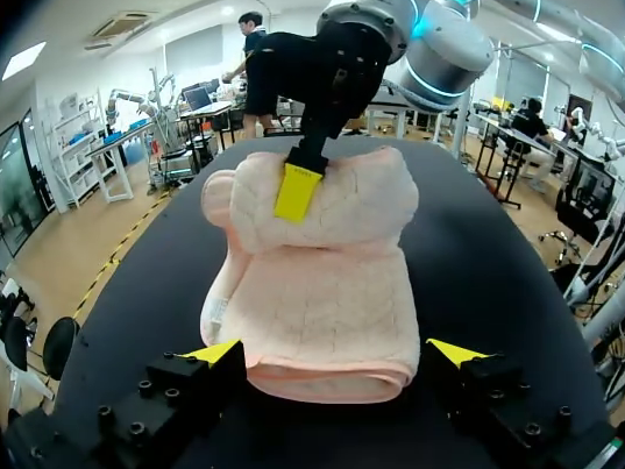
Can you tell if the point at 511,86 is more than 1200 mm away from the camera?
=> Yes.
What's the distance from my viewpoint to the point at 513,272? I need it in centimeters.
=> Estimated at 25.4 cm.
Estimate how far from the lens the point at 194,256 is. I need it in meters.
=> Around 0.306 m.
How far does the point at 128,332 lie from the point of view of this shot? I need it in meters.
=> 0.207 m from the camera.
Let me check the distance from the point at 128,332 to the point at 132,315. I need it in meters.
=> I'd say 0.024 m.
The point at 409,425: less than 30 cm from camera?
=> Yes.
